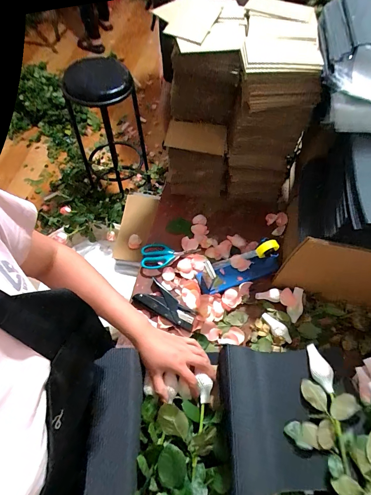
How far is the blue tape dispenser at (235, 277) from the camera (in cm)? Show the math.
Edge pixels: (197, 280), (279, 248)
True size ≈ 20.4 cm
Size in the image = sqrt((279 - 197)^2 + (280 - 248)^2) = 88 px
Focal length ≈ 280 px
Distance from the camera = focal length * true size / size in the image = 280 * 20.4 / 88 = 64.9 cm
